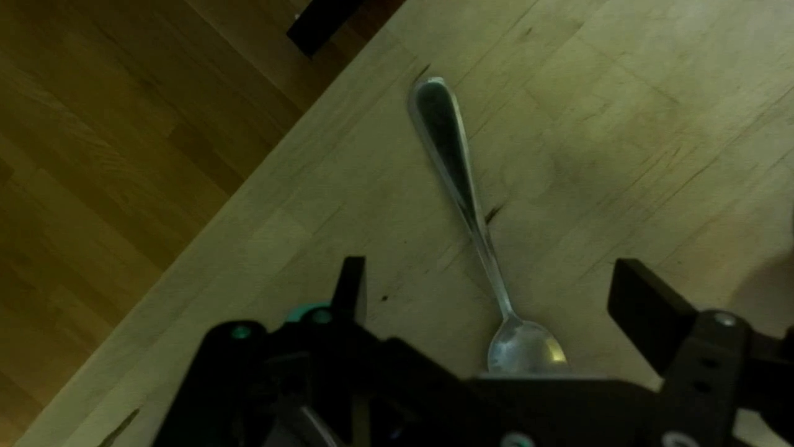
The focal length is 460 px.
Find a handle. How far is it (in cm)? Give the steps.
Position in the image: (434, 109)
Endpoints: (423, 81), (513, 316)
Apparent span = √((513 − 423)² + (316 − 81)²) = 252 px
Physical span ≈ 12.9 cm
Distance from the camera = focal length × physical span / apparent span = 460 × 12.9 / 252 = 23.5 cm
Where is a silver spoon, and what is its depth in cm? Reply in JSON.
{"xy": [525, 351], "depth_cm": 23.3}
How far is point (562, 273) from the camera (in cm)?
23.9
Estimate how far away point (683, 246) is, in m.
0.234
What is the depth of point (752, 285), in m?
0.236
